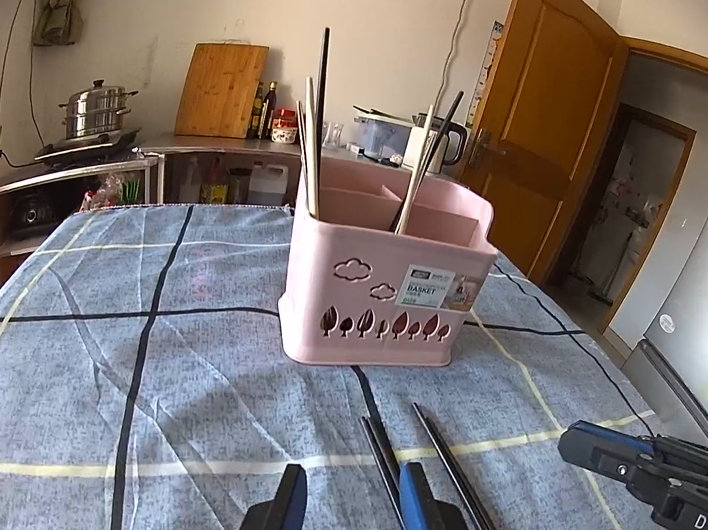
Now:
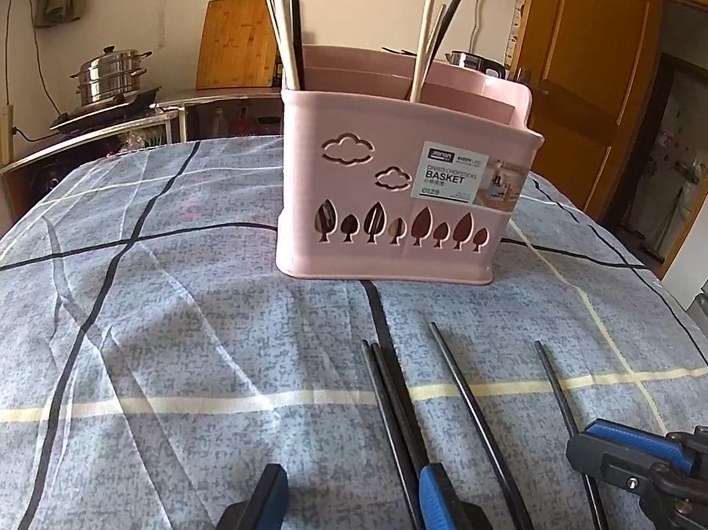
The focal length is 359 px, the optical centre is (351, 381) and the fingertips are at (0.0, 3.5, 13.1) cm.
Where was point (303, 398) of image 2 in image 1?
[324, 461]
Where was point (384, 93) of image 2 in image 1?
[382, 224]
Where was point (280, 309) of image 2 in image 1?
[296, 392]
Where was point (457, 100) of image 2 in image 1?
[434, 218]
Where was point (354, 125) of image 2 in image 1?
[360, 251]
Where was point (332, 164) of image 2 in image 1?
[339, 280]
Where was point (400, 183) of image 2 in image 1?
[387, 295]
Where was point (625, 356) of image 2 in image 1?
[556, 416]
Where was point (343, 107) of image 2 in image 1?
[353, 238]
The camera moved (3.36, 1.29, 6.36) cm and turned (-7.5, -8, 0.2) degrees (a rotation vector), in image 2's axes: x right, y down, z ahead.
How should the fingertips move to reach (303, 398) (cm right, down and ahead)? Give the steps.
Same point in image 1: (324, 461)
Lens distortion: small
Corrected for the turn = (324, 461) rotated by (7.5, 8, -0.2) degrees = (375, 413)
Shift in x = 375 - 303 = 72 px
Pixels from centre = 375 - 351 = 24 px
Depth = (focal length × move right - pixels from centre × move ahead) / shift = (359 × 3.36 - 24 × 6.36) / 72 = (1206.24 - 152.64) / 72 = 1053.6 / 72 = 14.6 cm
Right of the camera = (x - centre x) × depth / focal length = (303 - 351) × 14.6 / 359 = -2.0 cm
Down from the camera = (y - centre y) × depth / focal length = (398 - 381) × 14.6 / 359 = 0.7 cm
Offset = (right, down, depth) - fingertips = (-2.0, 0.7, 14.6) - (0.0, 3.5, 13.1) = (-2.0, -2.8, 1.5) cm
Between the fingers? no
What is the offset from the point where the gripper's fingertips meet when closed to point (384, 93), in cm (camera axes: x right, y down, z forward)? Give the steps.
Same point in image 1: (382, 224)
Lens distortion: too large to triangulate
Estimated depth ≈ 15.7 cm
Right of the camera ≈ 1.9 cm
Down from the camera ≈ -16.7 cm
Offset = (right, down, depth) - fingertips = (1.9, -16.7, 15.7) - (0.0, 3.5, 13.1) = (1.9, -20.2, 2.6) cm
Between the fingers? no
